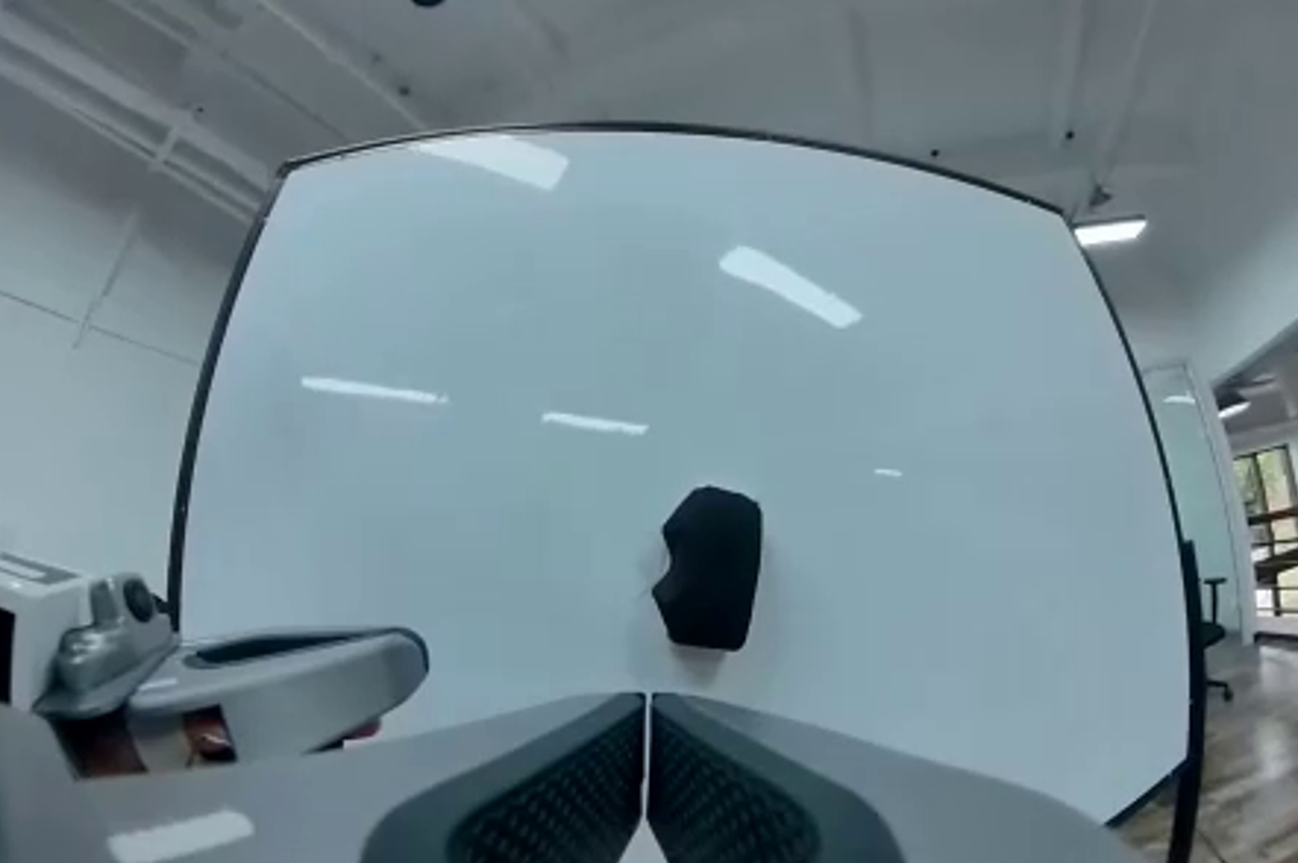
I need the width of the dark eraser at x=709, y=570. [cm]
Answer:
6.7cm
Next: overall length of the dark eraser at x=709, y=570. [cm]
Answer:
11.9cm
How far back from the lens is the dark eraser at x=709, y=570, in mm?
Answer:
313mm
